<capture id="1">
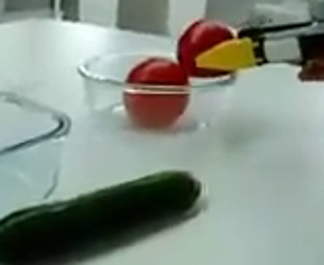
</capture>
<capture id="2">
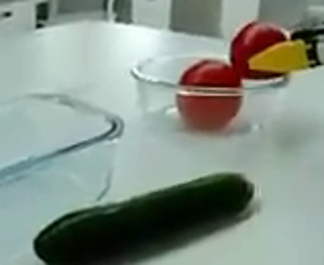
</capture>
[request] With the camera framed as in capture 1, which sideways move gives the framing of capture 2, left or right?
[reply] Left.
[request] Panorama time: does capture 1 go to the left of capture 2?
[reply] No.
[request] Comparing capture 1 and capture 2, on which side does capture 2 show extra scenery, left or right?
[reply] Left.
